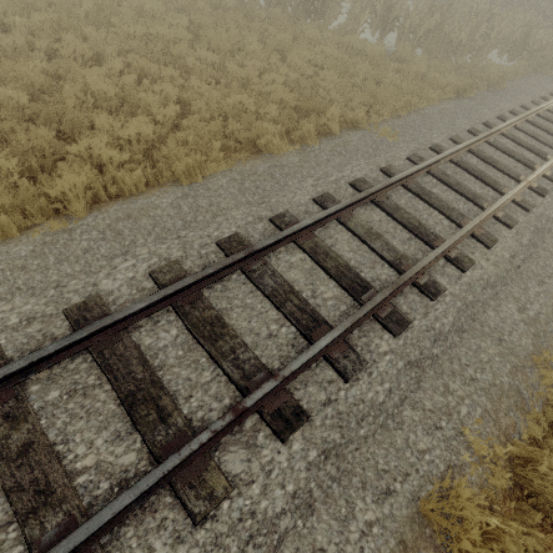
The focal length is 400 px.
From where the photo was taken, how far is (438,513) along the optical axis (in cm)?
405

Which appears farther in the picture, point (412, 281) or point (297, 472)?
point (412, 281)

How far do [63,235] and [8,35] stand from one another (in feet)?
22.6

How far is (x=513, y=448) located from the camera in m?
5.06

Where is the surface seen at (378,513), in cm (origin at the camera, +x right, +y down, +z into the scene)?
(97, 223, 409)

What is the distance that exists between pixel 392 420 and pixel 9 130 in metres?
7.39

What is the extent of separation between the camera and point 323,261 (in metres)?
5.79

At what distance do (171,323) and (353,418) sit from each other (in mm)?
2259

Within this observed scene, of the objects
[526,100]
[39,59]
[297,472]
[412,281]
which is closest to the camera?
[297,472]

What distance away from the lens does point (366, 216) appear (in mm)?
6834

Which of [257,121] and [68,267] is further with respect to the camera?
[257,121]

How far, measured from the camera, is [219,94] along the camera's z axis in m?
9.19

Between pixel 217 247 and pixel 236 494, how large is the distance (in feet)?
9.75

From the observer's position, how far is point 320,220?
242 inches

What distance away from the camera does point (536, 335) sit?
626 centimetres

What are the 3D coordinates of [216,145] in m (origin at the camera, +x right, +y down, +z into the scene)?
(-1.19, -2.62, 7.65)

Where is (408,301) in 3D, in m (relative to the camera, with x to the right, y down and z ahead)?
(1.88, 0.32, 5.80)

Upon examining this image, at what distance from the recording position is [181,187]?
21.2ft

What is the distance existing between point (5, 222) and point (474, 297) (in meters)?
6.77

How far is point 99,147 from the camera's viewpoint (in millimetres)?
6312

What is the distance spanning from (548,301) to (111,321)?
6.77 m

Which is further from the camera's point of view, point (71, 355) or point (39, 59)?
point (39, 59)

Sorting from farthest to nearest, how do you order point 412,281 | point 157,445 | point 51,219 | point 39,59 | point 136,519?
point 39,59, point 412,281, point 51,219, point 157,445, point 136,519
